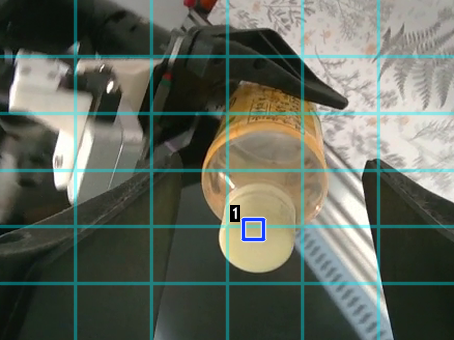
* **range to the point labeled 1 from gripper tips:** 2.7 centimeters
